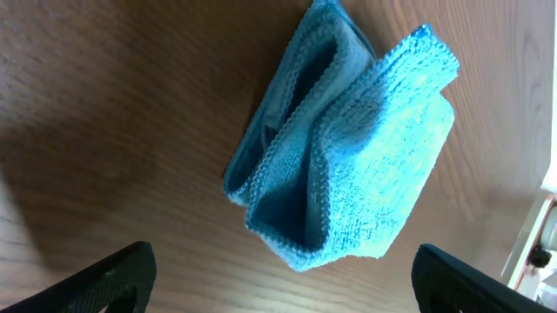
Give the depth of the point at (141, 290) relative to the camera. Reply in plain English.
0.088m.

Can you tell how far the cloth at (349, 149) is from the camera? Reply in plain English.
That's 0.136m.

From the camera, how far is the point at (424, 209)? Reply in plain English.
Depth: 0.336m.

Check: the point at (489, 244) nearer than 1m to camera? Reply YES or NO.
YES

